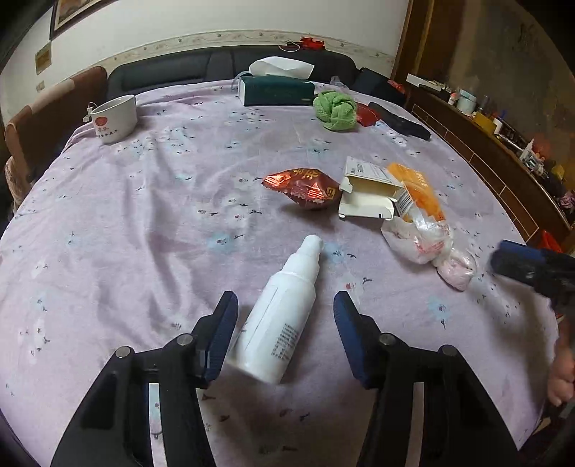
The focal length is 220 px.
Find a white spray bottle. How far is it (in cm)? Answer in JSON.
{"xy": [280, 316], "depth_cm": 10.4}
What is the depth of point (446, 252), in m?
0.146
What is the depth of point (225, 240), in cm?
16.4
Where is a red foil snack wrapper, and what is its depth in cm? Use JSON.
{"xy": [306, 187], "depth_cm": 16.0}
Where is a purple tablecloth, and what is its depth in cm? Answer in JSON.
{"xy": [144, 216], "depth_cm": 16.3}
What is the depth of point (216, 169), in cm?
22.1
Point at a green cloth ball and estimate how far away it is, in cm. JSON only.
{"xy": [336, 110], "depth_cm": 30.9}
